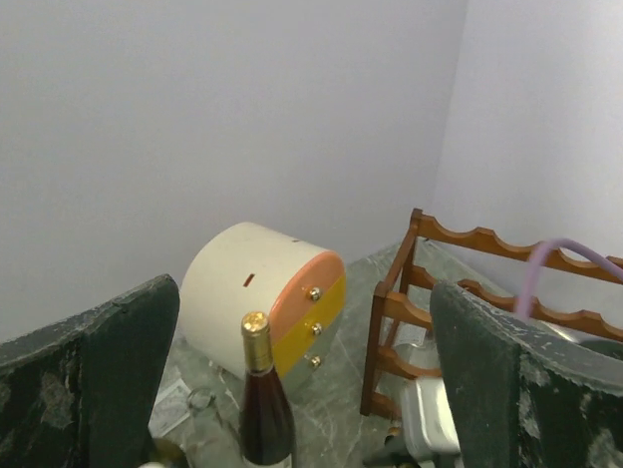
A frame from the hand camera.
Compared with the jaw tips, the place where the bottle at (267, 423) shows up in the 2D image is lower.
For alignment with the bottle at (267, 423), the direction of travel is left.
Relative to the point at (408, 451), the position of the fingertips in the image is higher.
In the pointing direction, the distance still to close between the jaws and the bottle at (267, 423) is 2.4 inches.
